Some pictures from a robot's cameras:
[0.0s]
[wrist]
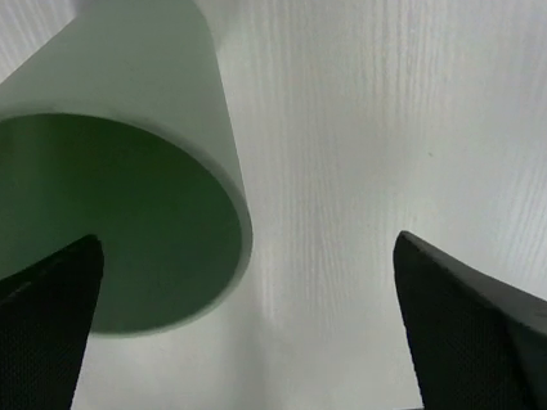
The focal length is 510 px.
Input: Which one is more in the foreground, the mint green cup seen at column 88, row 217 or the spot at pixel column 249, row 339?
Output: The mint green cup seen at column 88, row 217.
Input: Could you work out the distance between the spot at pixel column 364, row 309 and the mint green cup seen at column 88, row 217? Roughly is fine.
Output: Approximately 10 in.
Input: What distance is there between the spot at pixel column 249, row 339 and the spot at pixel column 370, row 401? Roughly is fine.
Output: Approximately 6 in.
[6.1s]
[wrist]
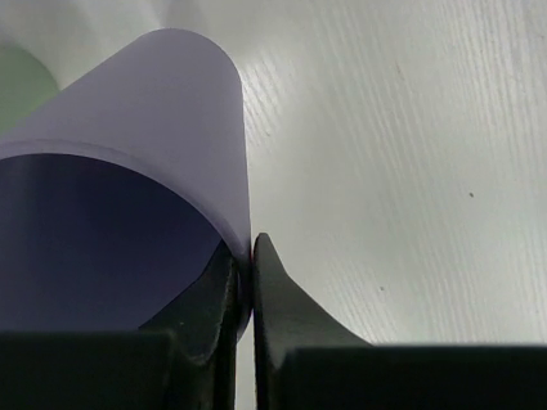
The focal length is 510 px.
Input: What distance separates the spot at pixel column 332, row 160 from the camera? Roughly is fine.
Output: Approximately 13 in.
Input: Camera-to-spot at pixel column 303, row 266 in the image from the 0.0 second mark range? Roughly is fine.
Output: Approximately 13 in.
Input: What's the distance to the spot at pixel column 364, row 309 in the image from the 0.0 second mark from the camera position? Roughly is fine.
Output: Approximately 15 in.
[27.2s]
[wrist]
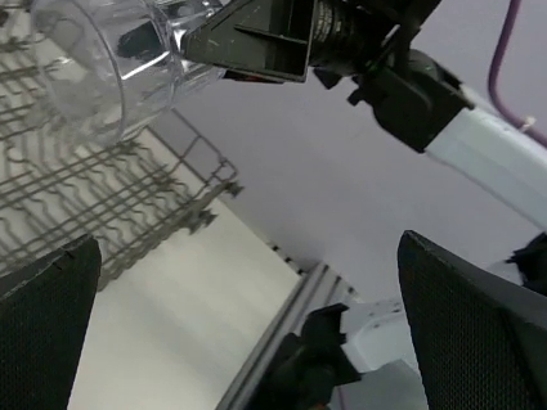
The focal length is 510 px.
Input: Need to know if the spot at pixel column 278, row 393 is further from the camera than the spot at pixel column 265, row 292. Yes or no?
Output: No.
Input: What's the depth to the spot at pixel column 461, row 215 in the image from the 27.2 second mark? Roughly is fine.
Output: Approximately 32 in.
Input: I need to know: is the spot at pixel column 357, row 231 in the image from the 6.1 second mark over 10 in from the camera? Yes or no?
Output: Yes.
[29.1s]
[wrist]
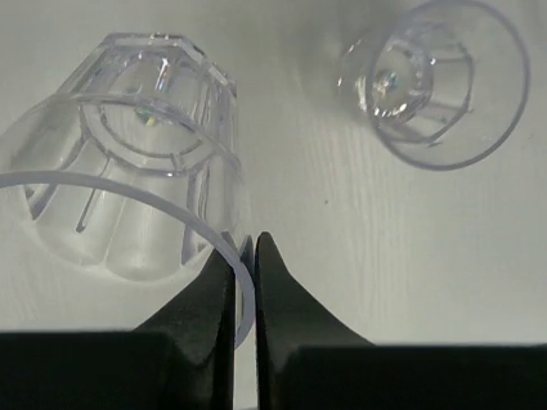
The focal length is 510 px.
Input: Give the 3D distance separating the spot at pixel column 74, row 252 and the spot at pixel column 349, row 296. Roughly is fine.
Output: Approximately 9 in.
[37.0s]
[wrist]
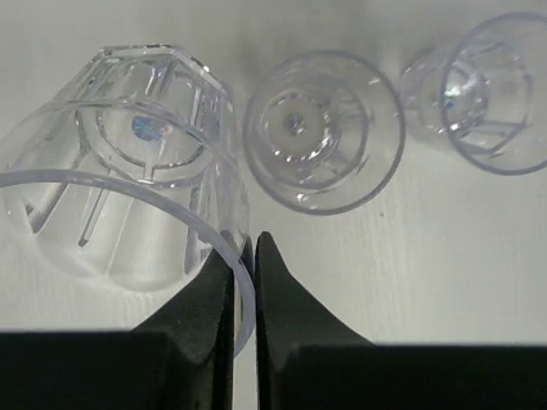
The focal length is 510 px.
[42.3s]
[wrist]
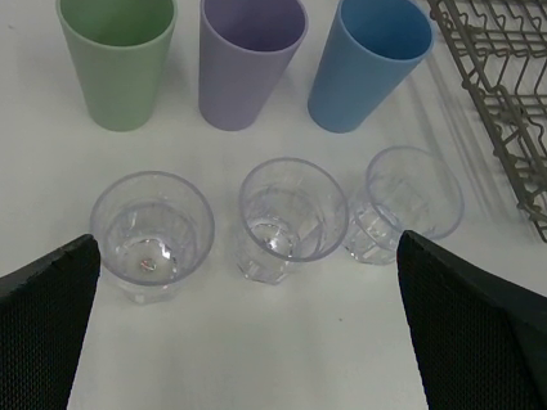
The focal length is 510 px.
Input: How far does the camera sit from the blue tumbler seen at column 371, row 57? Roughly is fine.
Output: Approximately 16 in.
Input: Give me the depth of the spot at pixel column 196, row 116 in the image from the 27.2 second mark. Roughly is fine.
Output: Approximately 35 in.
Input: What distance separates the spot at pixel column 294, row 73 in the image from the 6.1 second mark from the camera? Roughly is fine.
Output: Approximately 11 in.
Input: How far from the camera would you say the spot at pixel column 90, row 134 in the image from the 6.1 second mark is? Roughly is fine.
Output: Approximately 4 in.
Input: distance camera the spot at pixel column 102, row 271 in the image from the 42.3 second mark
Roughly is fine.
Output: Approximately 16 in.
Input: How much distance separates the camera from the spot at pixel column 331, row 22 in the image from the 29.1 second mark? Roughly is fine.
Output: Approximately 12 in.
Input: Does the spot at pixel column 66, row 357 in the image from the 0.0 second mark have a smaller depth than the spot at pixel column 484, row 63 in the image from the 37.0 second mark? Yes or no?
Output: Yes.
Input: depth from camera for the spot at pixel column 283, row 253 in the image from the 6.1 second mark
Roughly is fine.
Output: Approximately 14 in.
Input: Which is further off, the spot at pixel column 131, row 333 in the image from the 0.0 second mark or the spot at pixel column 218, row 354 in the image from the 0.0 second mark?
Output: The spot at pixel column 218, row 354 in the image from the 0.0 second mark.
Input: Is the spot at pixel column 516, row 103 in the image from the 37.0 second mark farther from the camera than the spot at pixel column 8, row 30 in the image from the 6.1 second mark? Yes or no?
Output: Yes.
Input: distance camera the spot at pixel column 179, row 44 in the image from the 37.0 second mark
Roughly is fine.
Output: Approximately 13 in.
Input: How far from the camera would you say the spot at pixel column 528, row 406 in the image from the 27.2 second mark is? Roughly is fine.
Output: Approximately 3 in.
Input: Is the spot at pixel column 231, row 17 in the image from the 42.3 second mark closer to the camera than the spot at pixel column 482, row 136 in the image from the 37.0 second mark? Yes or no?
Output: No.
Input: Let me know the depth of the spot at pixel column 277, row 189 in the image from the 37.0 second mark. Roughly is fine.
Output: Approximately 14 in.
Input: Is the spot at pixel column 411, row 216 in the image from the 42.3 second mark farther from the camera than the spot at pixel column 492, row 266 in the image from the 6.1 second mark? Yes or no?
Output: Yes.
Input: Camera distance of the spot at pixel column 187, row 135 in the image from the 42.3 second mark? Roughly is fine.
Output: Approximately 19 in.
